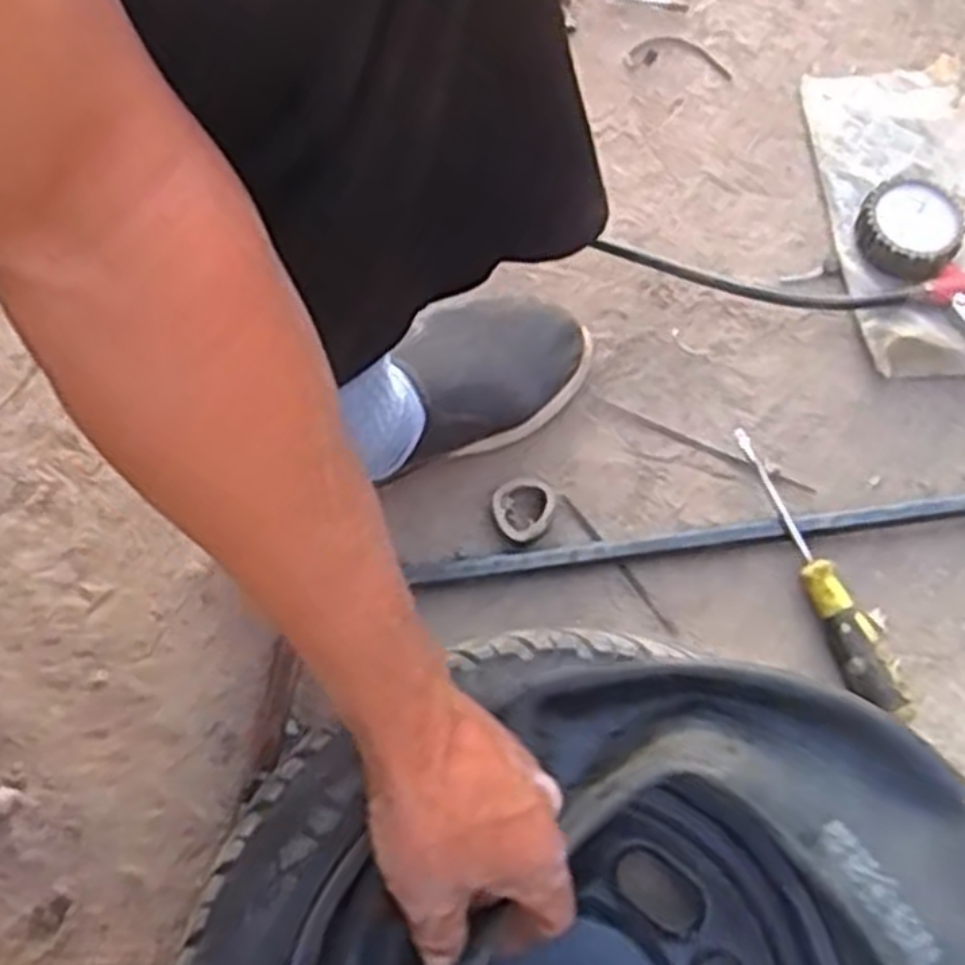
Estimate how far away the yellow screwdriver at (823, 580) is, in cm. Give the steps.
Edge pixels: (747, 431), (871, 703)
Actual size across the line of sight ≈ 18.9 cm
Apparent size = √((871 − 747)² + (703 − 431)²) = 299 px
Focal length ≈ 1050 px
Distance from the camera = focal length × actual size / apparent size = 1050 × 18.9 / 299 = 66.4 cm
